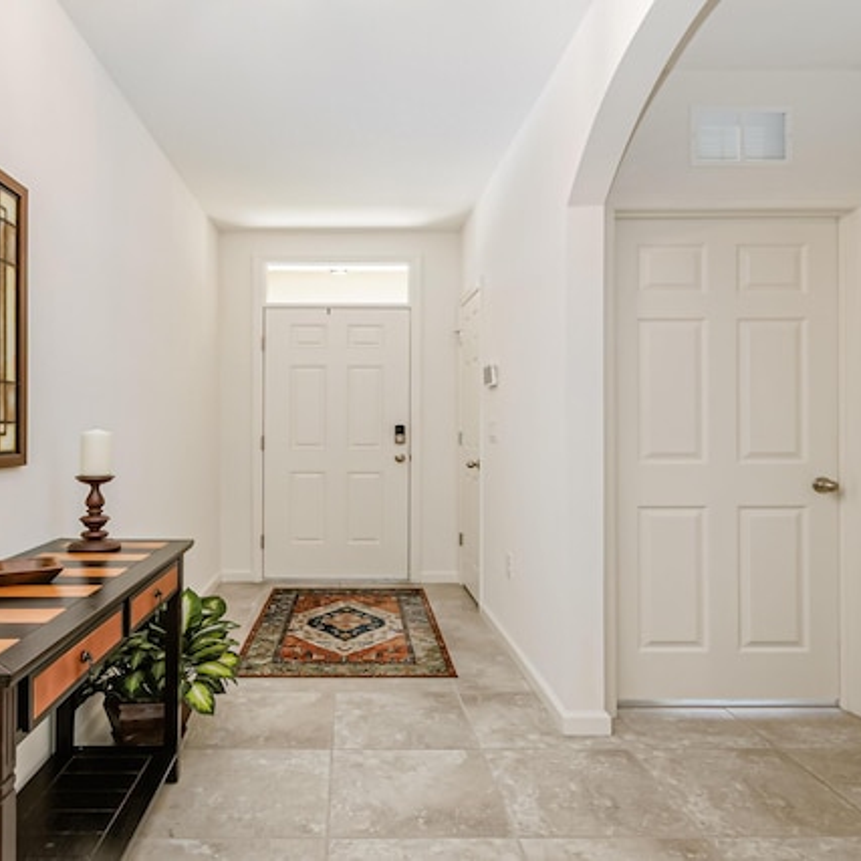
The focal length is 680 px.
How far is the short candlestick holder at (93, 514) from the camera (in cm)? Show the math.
Edges: (93, 475), (93, 552)
Actual span ≈ 22.0 cm
Span in the image = 552 - 475 = 77 px
Distance = focal length × actual span / span in the image = 680 × 22.0 / 77 = 194.3 cm
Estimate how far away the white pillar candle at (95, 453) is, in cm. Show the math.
Edges: (96, 429), (96, 477)
Actual span ≈ 14.1 cm
Span in the image = 477 - 429 = 48 px
Distance = focal length × actual span / span in the image = 680 × 14.1 / 48 = 199.8 cm
